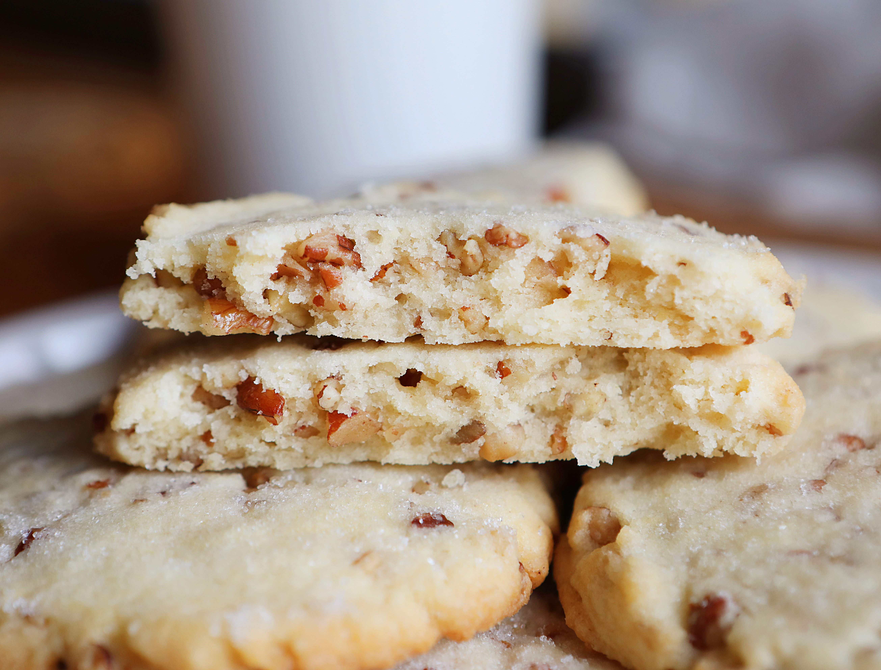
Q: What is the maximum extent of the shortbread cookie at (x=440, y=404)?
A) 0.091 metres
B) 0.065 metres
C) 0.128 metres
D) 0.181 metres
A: B
